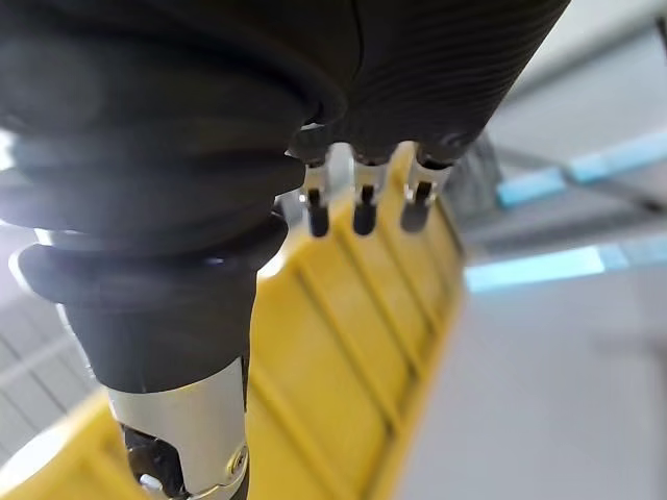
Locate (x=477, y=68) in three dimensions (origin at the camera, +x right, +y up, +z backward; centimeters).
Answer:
(3.3, 4.3, -6.9)

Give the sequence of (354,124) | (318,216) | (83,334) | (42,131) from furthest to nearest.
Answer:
(318,216), (354,124), (83,334), (42,131)

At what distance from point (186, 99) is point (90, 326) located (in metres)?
0.047

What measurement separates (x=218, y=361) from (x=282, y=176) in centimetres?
4.5

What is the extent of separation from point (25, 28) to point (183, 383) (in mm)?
65

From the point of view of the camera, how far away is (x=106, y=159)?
43 mm

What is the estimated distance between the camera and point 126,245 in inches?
2.02

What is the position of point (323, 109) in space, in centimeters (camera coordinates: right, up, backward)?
(-0.1, 3.2, -6.4)

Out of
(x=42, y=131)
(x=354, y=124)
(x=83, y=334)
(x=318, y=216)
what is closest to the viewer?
(x=42, y=131)

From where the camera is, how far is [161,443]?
0.252 ft

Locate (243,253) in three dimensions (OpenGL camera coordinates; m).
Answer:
(-0.016, 0.002, -0.061)

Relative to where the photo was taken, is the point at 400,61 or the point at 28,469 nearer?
the point at 400,61

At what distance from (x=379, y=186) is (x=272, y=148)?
0.109 metres

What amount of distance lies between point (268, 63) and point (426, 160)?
0.095 m

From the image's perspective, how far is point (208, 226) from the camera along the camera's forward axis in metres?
0.055

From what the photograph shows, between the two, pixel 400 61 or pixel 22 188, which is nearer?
pixel 22 188

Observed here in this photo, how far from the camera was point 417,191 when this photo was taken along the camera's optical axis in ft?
0.518

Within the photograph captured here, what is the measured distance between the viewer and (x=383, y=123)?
0.086 metres

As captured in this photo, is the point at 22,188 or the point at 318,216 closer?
the point at 22,188

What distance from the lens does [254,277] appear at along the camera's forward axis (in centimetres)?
6.7

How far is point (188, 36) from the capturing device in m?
0.037

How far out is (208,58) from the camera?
4.0cm

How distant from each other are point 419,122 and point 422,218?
0.099 metres
